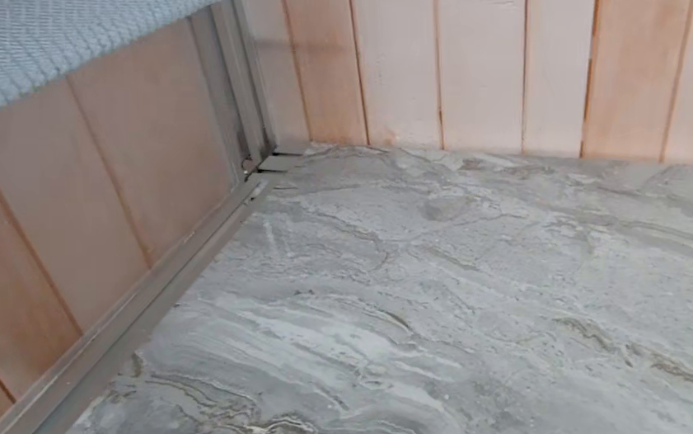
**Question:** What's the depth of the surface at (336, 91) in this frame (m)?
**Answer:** 0.508 m

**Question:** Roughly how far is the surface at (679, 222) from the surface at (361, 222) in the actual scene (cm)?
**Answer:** 20.7 cm

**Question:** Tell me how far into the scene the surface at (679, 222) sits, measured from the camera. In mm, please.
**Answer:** 322 mm

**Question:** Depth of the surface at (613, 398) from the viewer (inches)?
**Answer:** 8.7 in

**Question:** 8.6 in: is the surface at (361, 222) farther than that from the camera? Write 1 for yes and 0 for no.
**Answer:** 1

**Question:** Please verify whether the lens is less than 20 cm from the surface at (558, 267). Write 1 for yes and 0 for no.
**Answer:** 0

